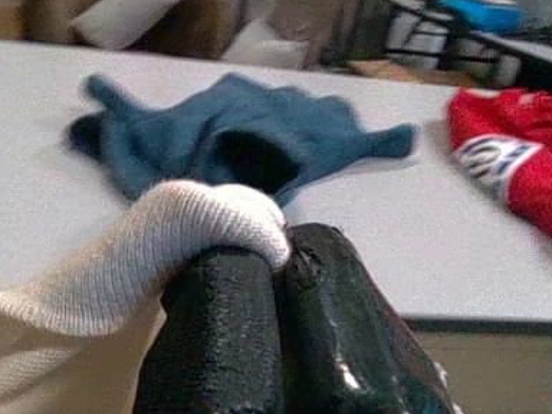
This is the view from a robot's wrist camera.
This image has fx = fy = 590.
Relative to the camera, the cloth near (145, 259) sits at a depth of 8.0 centimetres.
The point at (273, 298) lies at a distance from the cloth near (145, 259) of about 1.9 centimetres.
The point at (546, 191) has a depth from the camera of 56.1 centimetres.
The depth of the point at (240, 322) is 6.6 centimetres.
